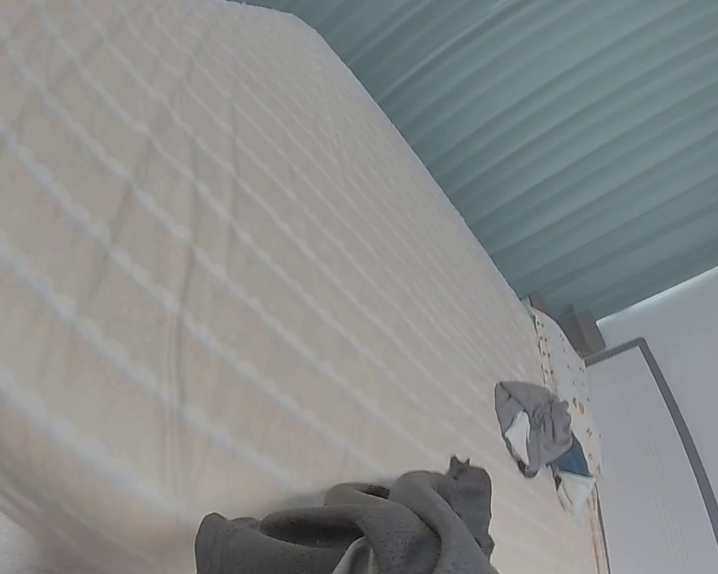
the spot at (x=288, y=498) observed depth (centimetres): 31.6
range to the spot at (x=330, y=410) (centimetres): 41.9
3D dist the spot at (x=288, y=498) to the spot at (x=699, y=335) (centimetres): 195.3
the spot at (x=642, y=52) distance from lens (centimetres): 120.4
